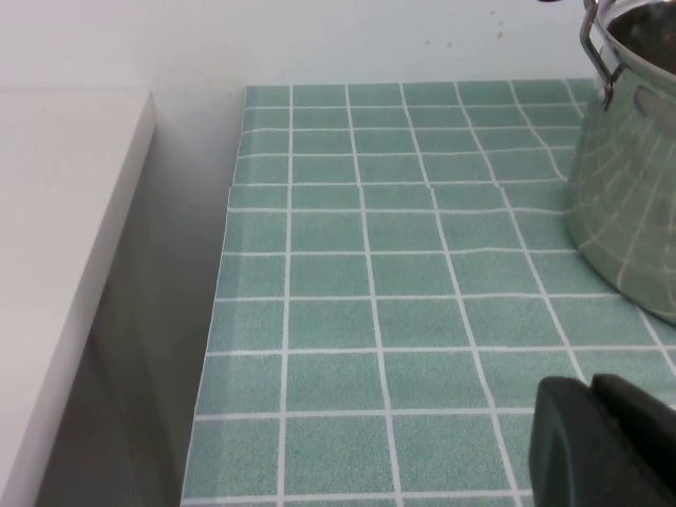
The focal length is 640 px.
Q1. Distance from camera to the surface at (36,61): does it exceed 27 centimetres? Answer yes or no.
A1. yes

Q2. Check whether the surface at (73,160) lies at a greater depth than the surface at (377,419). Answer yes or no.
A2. yes

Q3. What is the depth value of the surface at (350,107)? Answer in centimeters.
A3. Close to 54.4 centimetres.

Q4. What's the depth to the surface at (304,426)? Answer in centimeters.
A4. I'd estimate 28.7 centimetres.

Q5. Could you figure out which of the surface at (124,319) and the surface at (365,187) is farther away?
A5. The surface at (124,319) is the more distant one.

